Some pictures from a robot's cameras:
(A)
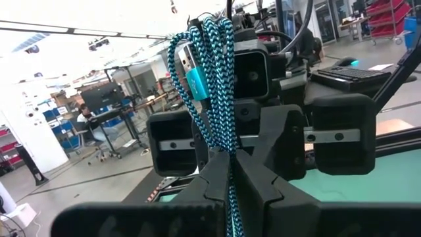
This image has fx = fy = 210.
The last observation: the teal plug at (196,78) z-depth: 0.11 m
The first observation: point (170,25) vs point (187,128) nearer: point (187,128)
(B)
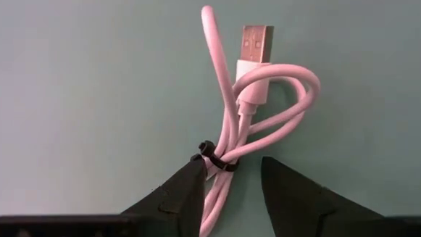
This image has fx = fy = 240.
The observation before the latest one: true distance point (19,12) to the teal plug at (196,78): 4.29 m
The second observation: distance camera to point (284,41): 0.13 m
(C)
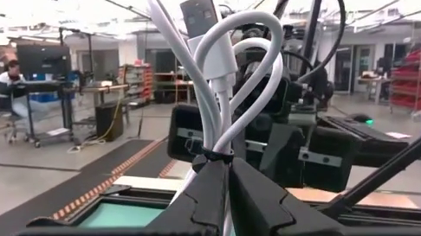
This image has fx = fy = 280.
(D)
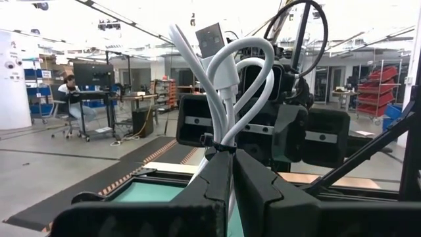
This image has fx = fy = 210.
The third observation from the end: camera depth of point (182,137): 0.15 m
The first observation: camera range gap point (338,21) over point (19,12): 1.59 m
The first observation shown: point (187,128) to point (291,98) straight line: 0.82 m
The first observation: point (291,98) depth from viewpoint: 0.92 m
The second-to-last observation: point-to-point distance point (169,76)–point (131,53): 0.87 m
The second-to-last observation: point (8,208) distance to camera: 2.37 m
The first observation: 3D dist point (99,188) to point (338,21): 5.71 m
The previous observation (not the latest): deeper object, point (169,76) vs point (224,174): point (169,76)
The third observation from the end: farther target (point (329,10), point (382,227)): point (329,10)
